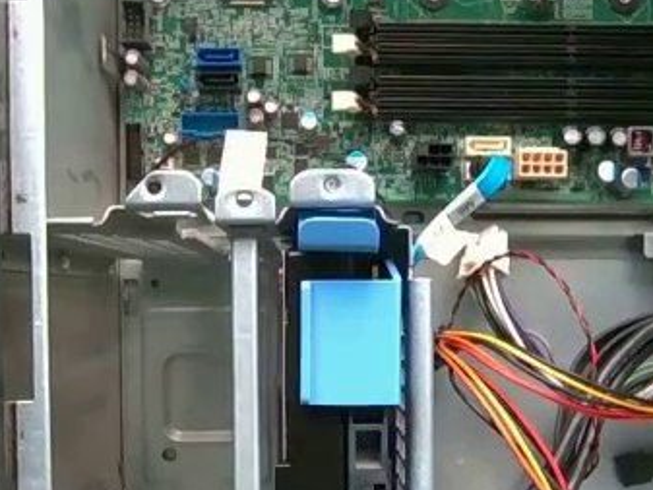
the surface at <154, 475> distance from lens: 0.306 m.
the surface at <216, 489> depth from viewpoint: 0.306 m.
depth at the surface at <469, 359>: 0.277 m.
